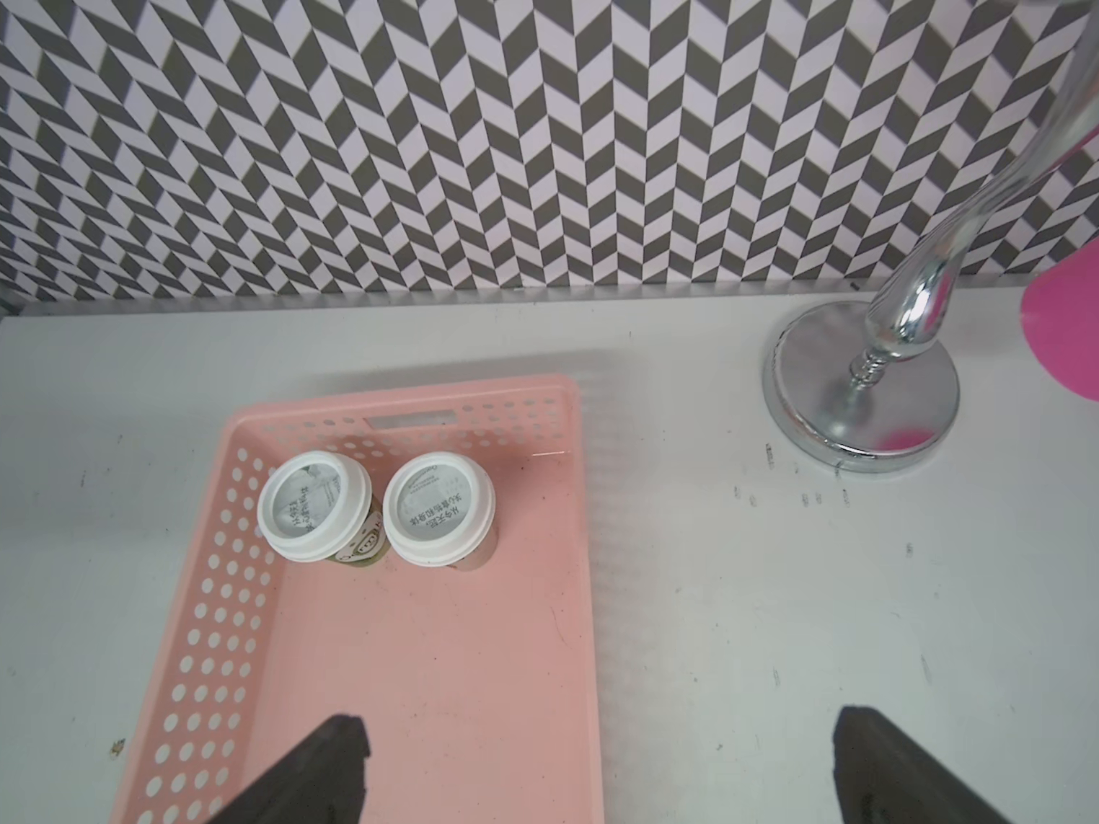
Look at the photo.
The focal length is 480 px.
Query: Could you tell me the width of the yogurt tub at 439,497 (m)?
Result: That'd be about 0.071 meters.
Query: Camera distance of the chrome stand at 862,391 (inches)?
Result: Looks like 15.3 inches.
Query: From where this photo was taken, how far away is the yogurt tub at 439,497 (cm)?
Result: It's roughly 31.4 centimeters from the lens.
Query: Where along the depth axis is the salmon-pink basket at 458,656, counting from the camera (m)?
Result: Estimated at 0.341 meters.
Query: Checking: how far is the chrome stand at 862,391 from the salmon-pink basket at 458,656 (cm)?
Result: Best guess: 36.5 centimeters.
